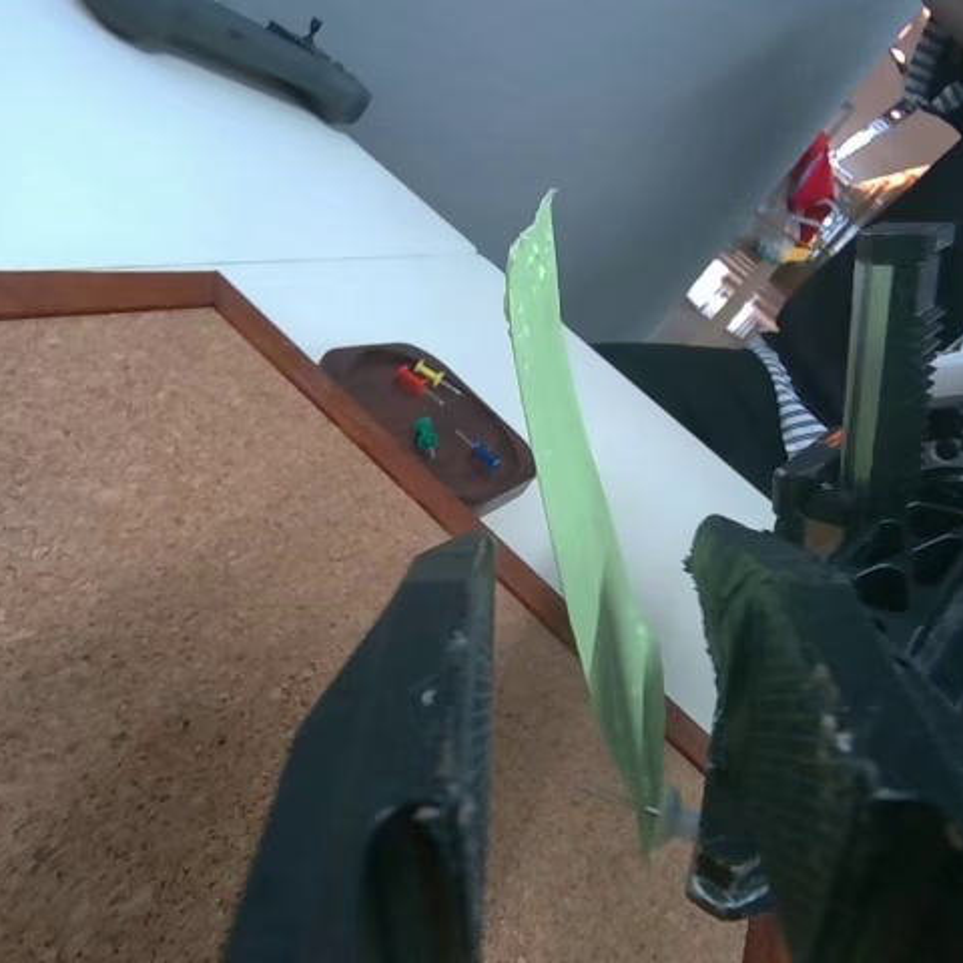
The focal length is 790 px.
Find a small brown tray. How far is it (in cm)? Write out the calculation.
Pixel: (378, 370)
Opposite edges: (358, 345), (516, 496)
Size in pixels = sqrt((516 - 358)^2 + (496 - 345)^2) = 219 px
Physical size: about 9.4 cm
Depth = focal length * physical size / size in pixels = 790 * 9.4 / 219 = 33.9 cm
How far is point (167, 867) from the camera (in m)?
0.138
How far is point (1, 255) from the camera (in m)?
0.259
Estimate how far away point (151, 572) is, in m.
0.183
